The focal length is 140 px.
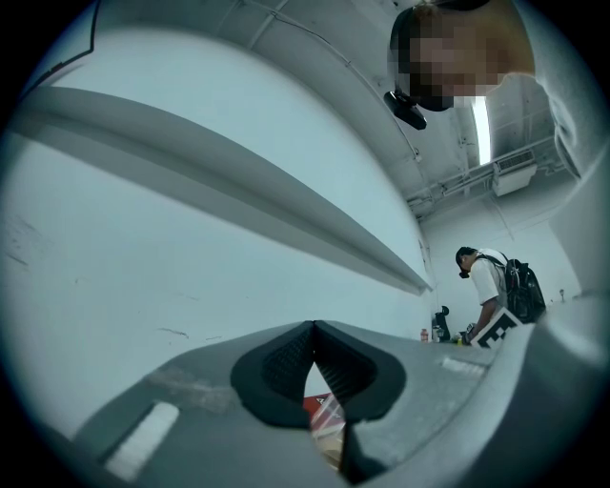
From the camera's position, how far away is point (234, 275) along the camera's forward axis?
0.378m

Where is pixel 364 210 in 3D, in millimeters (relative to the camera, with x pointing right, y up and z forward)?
(295, 184, 698)

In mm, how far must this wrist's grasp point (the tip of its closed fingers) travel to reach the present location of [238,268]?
348

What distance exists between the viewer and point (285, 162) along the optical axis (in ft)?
1.344

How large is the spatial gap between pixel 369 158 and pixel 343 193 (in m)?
1.063

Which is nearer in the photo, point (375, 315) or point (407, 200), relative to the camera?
point (375, 315)

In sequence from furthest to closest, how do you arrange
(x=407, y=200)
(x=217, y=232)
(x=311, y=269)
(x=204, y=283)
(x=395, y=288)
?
(x=407, y=200) > (x=395, y=288) > (x=311, y=269) > (x=217, y=232) > (x=204, y=283)

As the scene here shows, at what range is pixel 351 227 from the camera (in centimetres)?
63.1

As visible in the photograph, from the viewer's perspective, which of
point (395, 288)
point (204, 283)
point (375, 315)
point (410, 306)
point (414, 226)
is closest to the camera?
point (204, 283)

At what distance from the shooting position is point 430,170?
177.3 cm

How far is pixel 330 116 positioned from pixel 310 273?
4.205ft

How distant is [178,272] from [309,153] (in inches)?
23.52

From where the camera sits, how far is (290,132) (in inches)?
19.25

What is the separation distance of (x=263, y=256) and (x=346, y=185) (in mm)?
503

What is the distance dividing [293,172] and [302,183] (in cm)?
4.6

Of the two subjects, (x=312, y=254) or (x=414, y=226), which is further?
(x=414, y=226)

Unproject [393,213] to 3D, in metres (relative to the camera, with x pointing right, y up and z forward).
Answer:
(0.759, 0.291, 1.144)

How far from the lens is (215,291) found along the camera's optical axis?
333 millimetres

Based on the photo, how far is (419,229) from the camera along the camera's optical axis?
238.6cm

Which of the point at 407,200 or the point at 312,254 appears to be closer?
the point at 312,254

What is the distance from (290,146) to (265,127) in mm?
111

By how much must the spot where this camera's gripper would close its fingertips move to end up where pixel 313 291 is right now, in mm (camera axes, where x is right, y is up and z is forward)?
(15, -123, 433)

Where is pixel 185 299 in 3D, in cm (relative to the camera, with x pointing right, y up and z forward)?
(-29.7, -13.2, 27.8)

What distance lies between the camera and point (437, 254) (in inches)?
87.73

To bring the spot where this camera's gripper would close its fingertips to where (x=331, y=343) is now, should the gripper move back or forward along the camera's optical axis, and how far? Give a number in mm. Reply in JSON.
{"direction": "back", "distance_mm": 30}

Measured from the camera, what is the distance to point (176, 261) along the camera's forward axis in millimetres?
288

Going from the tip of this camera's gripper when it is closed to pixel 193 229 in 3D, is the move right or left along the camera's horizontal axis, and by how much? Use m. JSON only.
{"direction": "left", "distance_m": 0.318}
